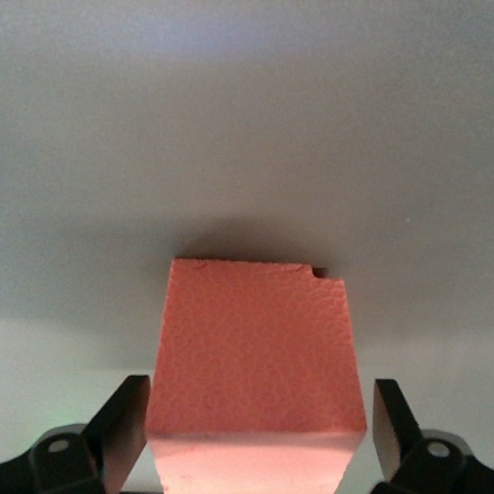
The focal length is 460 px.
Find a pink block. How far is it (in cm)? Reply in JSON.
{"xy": [256, 412], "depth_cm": 12.3}
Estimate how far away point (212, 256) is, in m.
0.155
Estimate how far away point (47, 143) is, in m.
0.119
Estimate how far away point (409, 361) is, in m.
0.215
